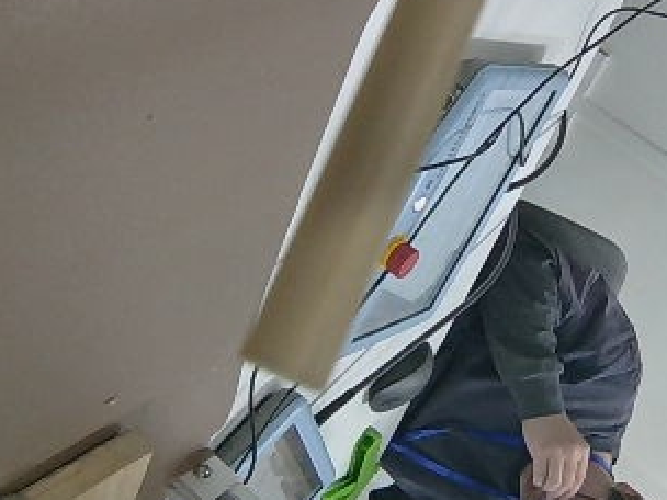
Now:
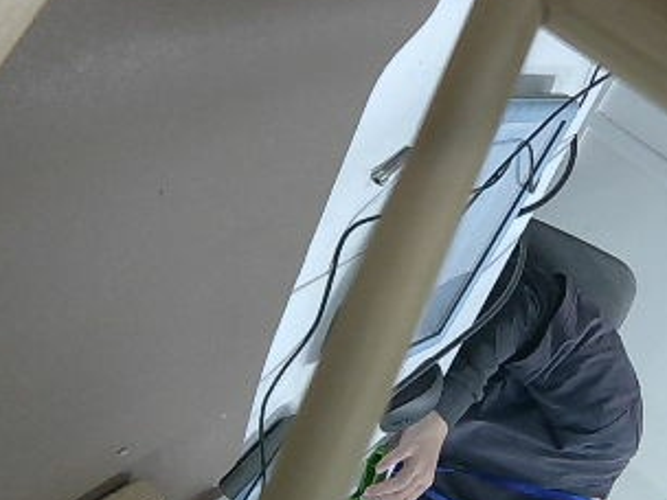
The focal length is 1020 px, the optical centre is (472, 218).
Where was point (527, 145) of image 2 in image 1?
[517, 114]
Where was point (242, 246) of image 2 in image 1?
[233, 185]
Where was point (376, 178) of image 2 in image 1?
hidden
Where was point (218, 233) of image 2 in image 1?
[208, 168]
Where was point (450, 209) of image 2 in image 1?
out of view
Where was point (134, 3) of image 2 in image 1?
out of view
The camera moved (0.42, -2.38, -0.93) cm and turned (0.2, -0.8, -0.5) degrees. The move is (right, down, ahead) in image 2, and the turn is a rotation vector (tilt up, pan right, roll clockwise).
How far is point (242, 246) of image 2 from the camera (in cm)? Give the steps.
Same point in image 1: (233, 185)
Lens distortion: small
Without the rotation = (233, 185) rotated by (-0.2, 0.8, 0.5) degrees = (248, 187)
Disparity in y = 187 - 246 = -59 px
Pixels from centre = 187 - 218 = -31 px
Depth = (focal length * move down - pixels from centre * move ahead) / disparity = (1020 * (-2.38) - (-31) * (-0.93)) / (-59) = (-2427.6 - 28.83) / (-59) = -2456.43 / (-59) = 41.6 cm
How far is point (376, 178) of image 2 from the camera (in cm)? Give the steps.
Same point in image 1: hidden, so can't triangulate
Depth by eye ~ 75.5 cm
